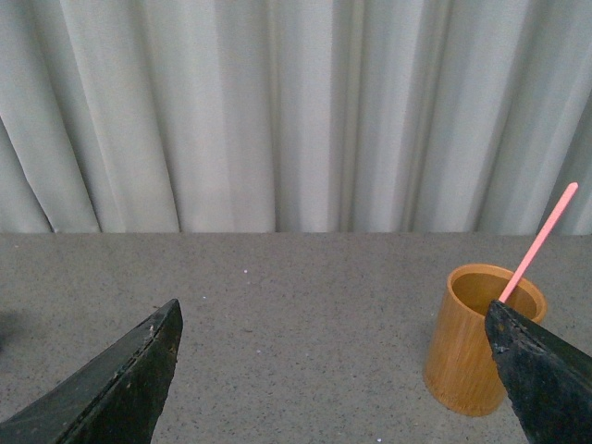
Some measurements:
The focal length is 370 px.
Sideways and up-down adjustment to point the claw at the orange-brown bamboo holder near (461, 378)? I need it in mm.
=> The move is 146mm to the right and 225mm down.
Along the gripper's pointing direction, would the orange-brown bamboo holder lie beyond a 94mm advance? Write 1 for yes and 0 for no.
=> 1
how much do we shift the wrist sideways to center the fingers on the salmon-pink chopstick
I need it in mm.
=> 235mm to the right, approximately.
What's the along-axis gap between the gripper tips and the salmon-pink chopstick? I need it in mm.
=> Estimated 222mm.
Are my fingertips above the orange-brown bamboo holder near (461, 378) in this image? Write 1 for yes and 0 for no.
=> 1.
